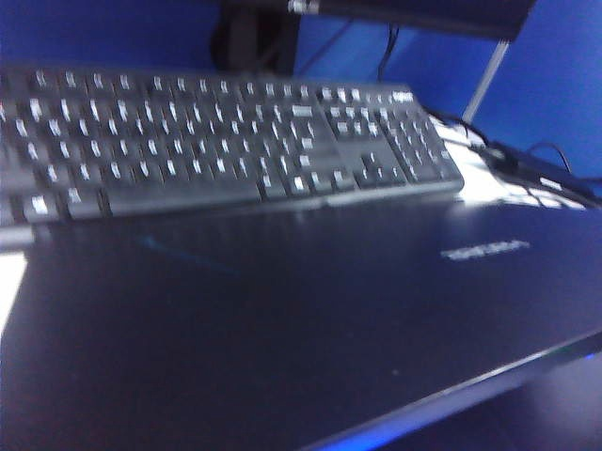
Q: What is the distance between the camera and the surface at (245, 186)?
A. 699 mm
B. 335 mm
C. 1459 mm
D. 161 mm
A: B. 335 mm
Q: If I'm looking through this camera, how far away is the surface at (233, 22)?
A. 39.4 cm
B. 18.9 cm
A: A. 39.4 cm
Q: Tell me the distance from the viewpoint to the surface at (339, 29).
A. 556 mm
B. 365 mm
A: A. 556 mm
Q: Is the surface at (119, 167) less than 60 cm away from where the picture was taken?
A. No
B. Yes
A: B. Yes
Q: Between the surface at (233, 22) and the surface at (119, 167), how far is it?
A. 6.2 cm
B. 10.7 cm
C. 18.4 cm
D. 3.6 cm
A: C. 18.4 cm
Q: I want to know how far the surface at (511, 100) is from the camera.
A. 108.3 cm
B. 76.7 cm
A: B. 76.7 cm
